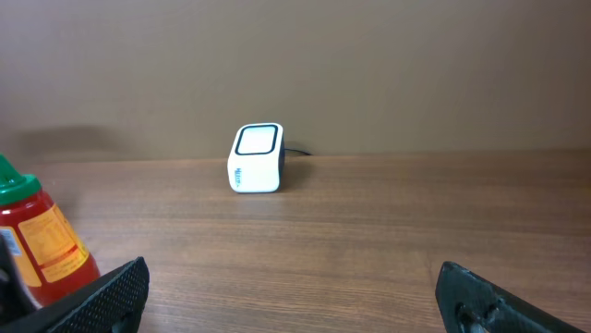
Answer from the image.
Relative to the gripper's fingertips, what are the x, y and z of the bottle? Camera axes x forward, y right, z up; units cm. [20.8, -24.0, -6.6]
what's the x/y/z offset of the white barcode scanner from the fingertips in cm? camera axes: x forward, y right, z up [42.1, -6.1, 5.4]
